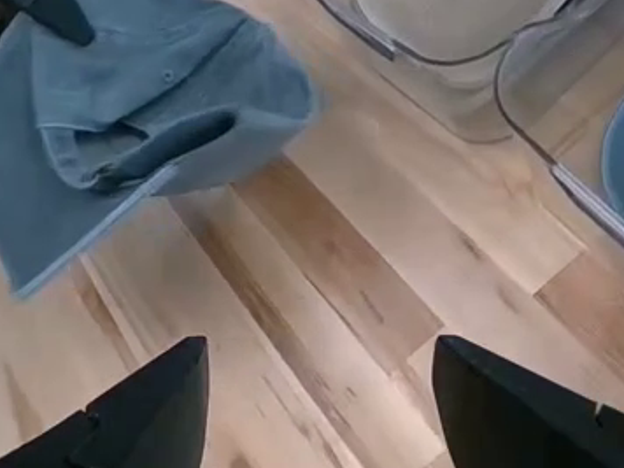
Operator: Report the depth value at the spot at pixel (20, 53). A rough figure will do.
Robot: Somewhere near 336 mm.
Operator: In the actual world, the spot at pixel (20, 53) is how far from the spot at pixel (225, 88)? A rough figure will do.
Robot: About 124 mm apart.
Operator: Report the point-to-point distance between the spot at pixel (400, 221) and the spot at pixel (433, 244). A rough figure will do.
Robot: approx 25 mm
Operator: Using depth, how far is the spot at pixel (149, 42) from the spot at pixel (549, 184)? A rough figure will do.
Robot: I get 252 mm.
